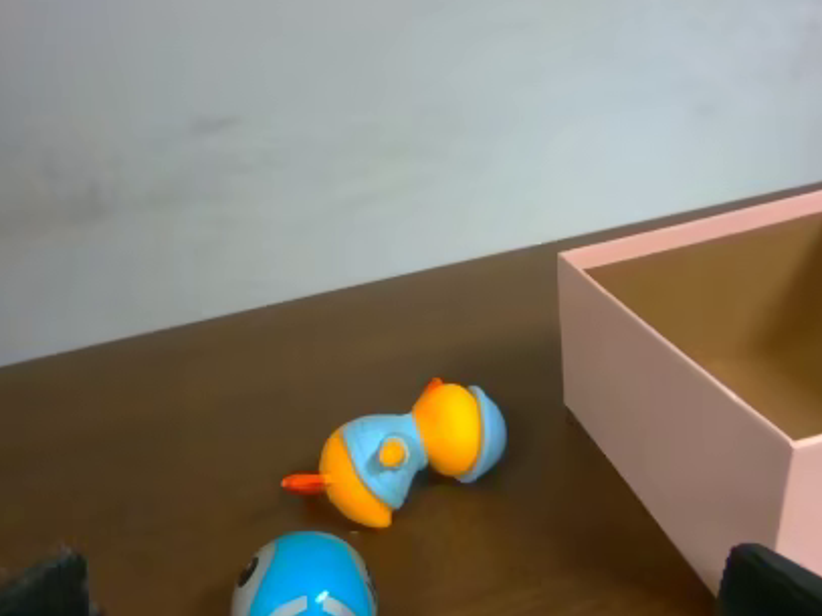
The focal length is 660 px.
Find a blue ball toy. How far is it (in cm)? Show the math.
Location: (303, 604)
Endpoints: (231, 607), (376, 607)
Size in pixels = 376 - 231 = 145 px
Real size ≈ 5.8 cm
Distance from the camera = focal length × real size / size in pixels = 660 × 5.8 / 145 = 26.4 cm
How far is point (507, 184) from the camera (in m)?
0.61
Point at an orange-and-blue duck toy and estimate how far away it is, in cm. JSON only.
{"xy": [413, 449], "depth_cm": 33.8}
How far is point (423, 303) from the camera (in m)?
0.58
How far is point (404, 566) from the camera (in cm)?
32.4
